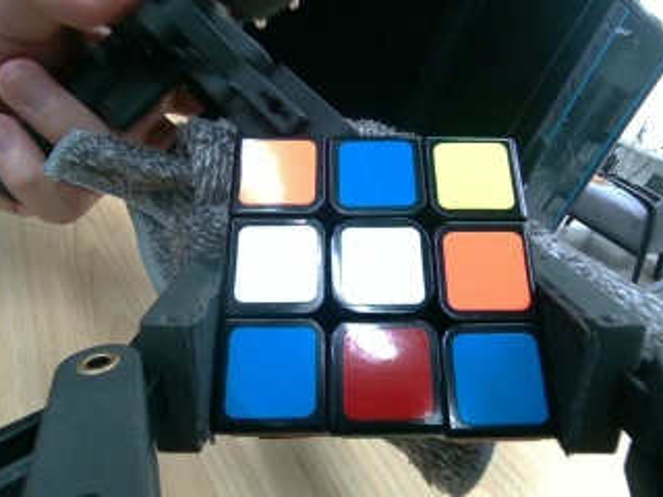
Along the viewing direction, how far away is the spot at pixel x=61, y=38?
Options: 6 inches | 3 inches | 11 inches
6 inches
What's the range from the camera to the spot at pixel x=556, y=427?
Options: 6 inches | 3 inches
3 inches
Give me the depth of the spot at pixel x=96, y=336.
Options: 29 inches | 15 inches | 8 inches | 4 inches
8 inches
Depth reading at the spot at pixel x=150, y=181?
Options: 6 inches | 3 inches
6 inches
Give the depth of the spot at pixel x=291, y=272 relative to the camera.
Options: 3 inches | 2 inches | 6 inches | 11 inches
3 inches
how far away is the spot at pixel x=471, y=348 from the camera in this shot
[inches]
3 inches
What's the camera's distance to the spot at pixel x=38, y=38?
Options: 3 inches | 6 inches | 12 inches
6 inches
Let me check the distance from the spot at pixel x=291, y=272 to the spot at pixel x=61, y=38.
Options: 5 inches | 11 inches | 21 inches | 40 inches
5 inches
